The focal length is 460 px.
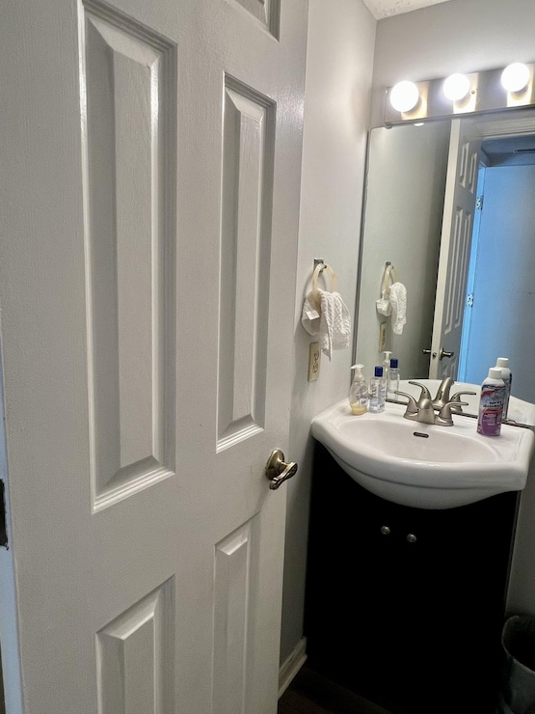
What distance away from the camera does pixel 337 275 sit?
1.62 meters

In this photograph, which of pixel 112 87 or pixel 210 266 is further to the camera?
pixel 210 266

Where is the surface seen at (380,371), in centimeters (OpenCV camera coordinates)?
(41, 5, 167)

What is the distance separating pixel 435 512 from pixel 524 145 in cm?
120

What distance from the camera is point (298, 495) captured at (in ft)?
5.30

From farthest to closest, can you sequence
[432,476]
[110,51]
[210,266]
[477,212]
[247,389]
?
[477,212]
[432,476]
[247,389]
[210,266]
[110,51]

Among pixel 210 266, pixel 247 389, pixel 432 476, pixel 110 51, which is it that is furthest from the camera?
pixel 432 476

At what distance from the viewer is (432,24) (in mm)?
1525

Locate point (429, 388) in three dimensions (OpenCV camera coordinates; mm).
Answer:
(607, 117, 1719)

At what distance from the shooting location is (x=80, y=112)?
53cm

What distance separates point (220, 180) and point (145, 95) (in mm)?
167

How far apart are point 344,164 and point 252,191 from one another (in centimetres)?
87

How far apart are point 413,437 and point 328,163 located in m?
0.94

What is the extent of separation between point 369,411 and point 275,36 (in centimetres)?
123

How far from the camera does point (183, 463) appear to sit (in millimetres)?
751

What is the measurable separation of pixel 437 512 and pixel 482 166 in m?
1.15

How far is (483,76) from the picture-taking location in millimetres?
1466

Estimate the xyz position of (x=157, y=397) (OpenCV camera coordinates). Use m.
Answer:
(-0.16, 0.06, 0.70)

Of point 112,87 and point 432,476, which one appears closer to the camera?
point 112,87

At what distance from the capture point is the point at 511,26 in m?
1.42

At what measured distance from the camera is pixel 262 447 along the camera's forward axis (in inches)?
37.9

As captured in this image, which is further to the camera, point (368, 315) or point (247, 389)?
point (368, 315)

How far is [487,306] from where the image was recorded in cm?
160
